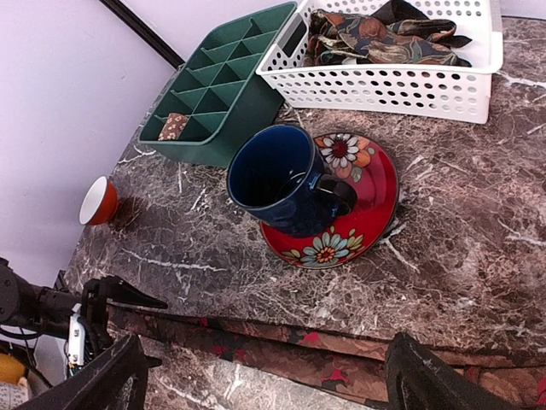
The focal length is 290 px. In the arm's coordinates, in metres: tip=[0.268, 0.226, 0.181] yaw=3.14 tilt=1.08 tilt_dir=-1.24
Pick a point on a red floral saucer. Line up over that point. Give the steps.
Red floral saucer: pixel (353, 157)
Where the gripper would land: (371, 353)
Gap right in the image ≈ 0.014 m (measured in the arm's xy plane; from this camera angle, the point appears left of the landing spot)
Gap up in the image ≈ 0.201 m
Image right, in the arm's axes = (cos(yaw), sin(yaw)) = (cos(3.14), sin(3.14)) = (-1.000, 0.002)
Image up, in the arm's axes = (-sin(yaw), cos(yaw)) = (-0.002, -1.000)
Move = gap right × image right + gap up × image up = 0.014 × (-1.000, 0.002) + 0.201 × (-0.002, -1.000) = (-0.014, -0.201) m
Goal = tip + move = (0.268, 0.226) + (-0.014, -0.201) = (0.254, 0.025) m
Length of the move = √((-0.014)² + (-0.201)²) = 0.201 m
Already lined up (within 0.02 m)? 0.201 ≥ 0.02, so no
